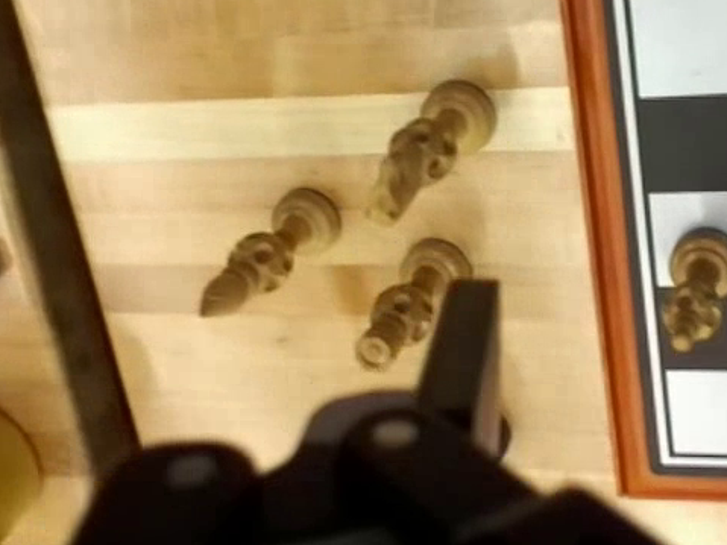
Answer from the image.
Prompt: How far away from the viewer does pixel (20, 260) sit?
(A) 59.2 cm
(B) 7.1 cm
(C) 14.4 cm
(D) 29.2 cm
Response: (A) 59.2 cm

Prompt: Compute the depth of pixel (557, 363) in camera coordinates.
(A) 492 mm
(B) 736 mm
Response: (A) 492 mm

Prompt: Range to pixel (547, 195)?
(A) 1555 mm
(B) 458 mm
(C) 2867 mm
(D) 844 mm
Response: (B) 458 mm

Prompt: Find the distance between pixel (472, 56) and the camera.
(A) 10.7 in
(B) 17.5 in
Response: (B) 17.5 in

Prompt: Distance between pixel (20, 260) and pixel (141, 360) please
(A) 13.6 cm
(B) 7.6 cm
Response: (B) 7.6 cm

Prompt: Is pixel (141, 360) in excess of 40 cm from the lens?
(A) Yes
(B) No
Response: (A) Yes

